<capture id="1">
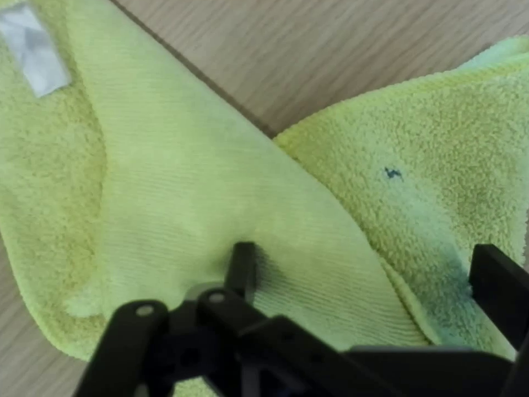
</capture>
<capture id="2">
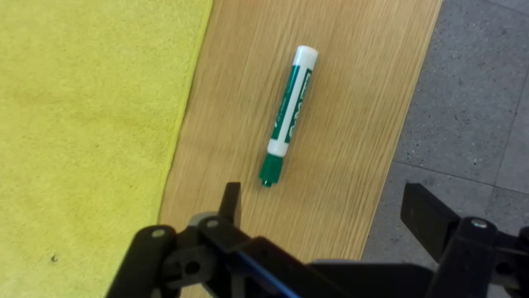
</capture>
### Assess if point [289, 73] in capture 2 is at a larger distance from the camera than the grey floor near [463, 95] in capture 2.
No.

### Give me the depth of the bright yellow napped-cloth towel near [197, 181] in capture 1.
157mm.

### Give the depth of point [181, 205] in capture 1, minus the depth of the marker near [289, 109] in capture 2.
-97mm.

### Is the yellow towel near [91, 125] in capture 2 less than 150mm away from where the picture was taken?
No.

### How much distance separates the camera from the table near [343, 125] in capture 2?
276mm.

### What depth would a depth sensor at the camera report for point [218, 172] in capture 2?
270mm.

